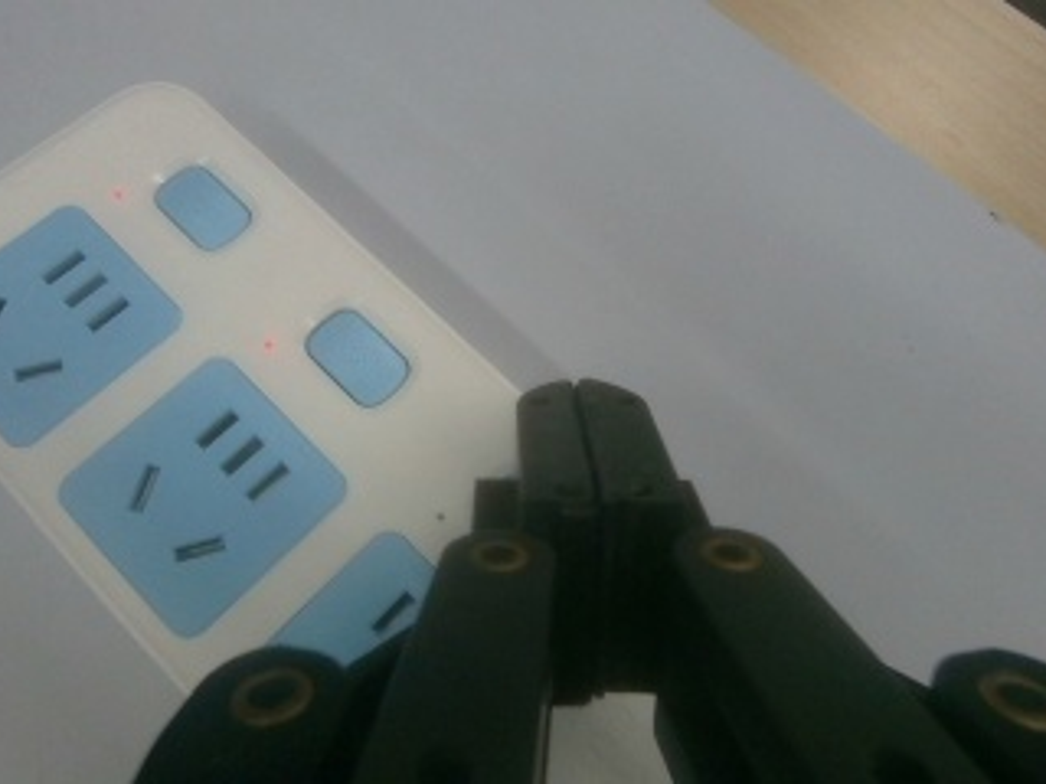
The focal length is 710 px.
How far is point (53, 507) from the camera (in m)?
0.113
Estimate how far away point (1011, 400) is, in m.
0.162
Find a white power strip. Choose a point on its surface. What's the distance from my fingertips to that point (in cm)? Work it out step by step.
Where the fingertips would meet: at (568, 433), depth ≈ 11.2 cm
White power strip: at (148, 406), depth ≈ 11.8 cm
Forward = object depth - fingertip depth = 11.8 - 11.2 = 0.6 cm
Right of the fingertips ≈ -6.9 cm
Down from the fingertips ≈ -0.4 cm
Straight-line distance = √(forward² + right² + down²) = √(0.6² + (-6.9)² + (-0.4)²) = 6.9 cm
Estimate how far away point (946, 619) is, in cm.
14.5
